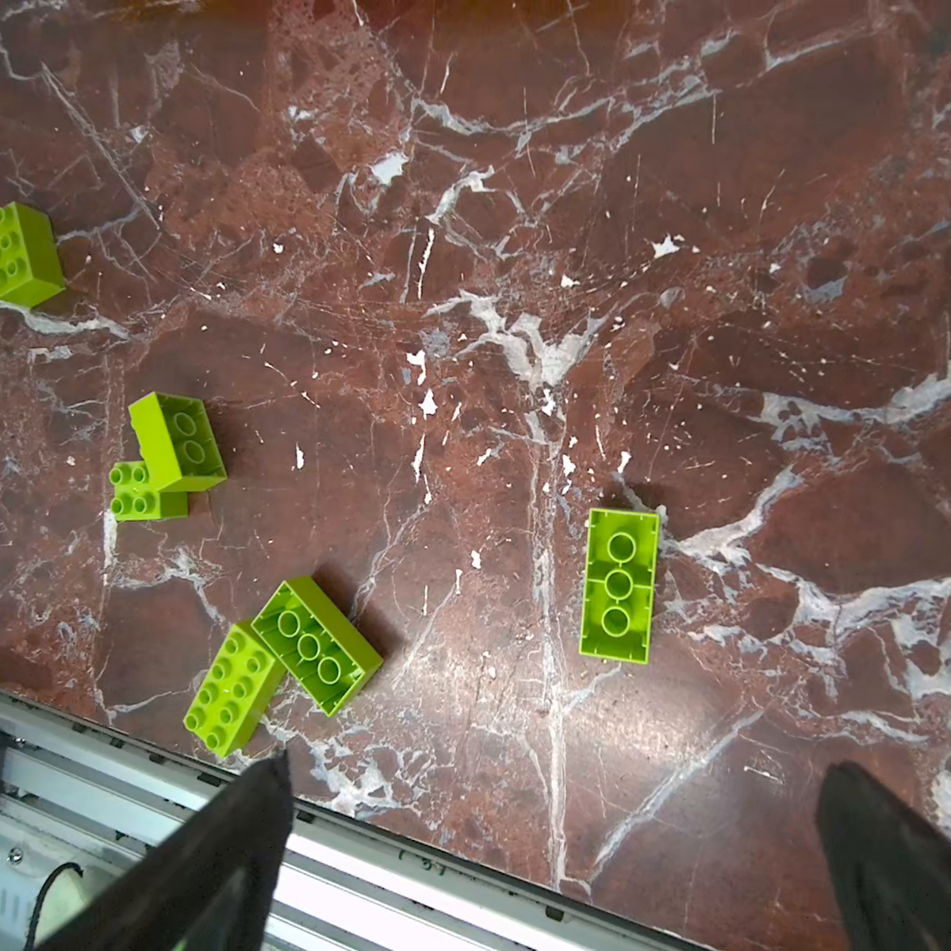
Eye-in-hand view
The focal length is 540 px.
Relative to the gripper's fingertips, the more distant of the long lime-green plastic brick @ (141, 504) and the lime green lego @ (24, 279) is the lime green lego.
Left/right direction to push the lime green lego @ (24, 279) to the green brick @ (316, 642): right.
Carrying the long green lego @ (623, 533) to the lime green lego @ (24, 279) means a horizontal move to the left in the frame.
The answer for where the lime green lego @ (24, 279) is vertically in the image relative to the green brick @ (316, 642) is up.
Vertical direction in the photo, the long green lego @ (623, 533) to the lime green lego @ (24, 279): up.
